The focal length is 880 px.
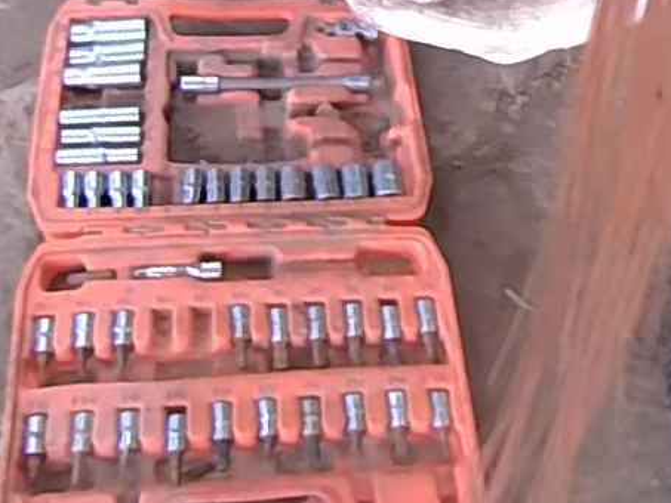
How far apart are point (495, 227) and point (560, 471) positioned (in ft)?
0.525

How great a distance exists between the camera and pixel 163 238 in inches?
20.30

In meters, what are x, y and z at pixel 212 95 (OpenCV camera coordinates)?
(-0.082, -0.105, 0.581)

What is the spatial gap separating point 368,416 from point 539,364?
119 mm

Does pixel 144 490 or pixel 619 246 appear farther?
pixel 619 246

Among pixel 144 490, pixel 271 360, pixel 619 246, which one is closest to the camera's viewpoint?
pixel 144 490

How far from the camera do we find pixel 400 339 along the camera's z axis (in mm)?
513

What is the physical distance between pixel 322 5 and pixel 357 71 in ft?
0.204

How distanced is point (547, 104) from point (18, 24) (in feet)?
1.286

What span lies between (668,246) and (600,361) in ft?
0.316

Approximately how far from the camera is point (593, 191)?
59.2cm

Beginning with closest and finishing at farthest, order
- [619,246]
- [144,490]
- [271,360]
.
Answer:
[144,490] → [271,360] → [619,246]

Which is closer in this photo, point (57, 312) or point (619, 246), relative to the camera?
point (57, 312)

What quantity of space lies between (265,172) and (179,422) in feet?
0.531

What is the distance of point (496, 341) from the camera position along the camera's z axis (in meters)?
0.546

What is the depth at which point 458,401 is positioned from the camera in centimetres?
49.1

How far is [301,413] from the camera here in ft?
1.588

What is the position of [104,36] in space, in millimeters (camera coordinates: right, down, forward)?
(-156, -146, 586)

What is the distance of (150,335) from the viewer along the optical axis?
1.629ft

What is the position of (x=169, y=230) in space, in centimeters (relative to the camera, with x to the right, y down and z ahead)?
(-9.7, -1.3, 51.7)

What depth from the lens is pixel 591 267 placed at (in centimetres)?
57.1

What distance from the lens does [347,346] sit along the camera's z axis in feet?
1.674
